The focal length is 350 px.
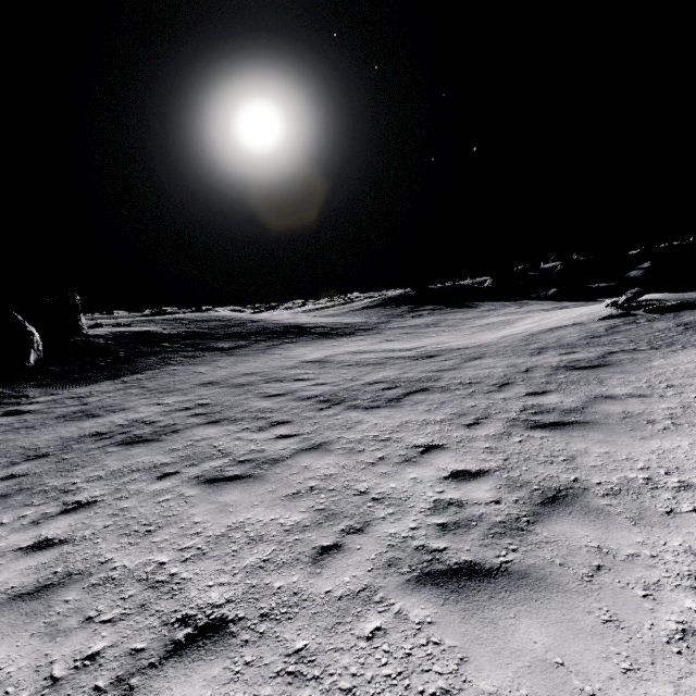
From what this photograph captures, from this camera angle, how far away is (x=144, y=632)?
119 inches

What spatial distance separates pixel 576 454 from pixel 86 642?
6.08 meters

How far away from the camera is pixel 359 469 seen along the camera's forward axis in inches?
221

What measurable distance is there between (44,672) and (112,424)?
8.83m

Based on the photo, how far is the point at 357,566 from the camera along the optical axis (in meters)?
3.48

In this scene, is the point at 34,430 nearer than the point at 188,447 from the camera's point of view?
No

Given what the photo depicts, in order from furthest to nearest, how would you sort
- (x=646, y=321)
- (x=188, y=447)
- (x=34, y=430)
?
(x=646, y=321) > (x=34, y=430) > (x=188, y=447)

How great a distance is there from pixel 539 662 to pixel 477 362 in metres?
10.5

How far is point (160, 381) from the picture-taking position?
15688mm

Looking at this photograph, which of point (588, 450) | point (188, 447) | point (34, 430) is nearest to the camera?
point (588, 450)

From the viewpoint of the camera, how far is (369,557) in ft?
11.7

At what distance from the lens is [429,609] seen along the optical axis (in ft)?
9.43

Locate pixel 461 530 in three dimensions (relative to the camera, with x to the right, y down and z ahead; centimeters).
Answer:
(124, 199, 381)

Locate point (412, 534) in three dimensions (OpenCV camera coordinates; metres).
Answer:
(0.72, 2.06, 3.85)

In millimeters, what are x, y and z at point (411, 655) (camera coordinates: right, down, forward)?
(458, 2214, 2508)

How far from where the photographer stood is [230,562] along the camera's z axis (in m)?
3.78

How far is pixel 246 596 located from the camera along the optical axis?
10.8ft

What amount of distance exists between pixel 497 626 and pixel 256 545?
8.54ft

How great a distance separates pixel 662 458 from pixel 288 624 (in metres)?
5.07

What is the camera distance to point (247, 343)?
23.3 meters

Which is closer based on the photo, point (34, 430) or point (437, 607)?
point (437, 607)

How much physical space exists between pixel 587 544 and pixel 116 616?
451 centimetres

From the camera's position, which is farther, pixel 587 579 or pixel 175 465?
pixel 175 465
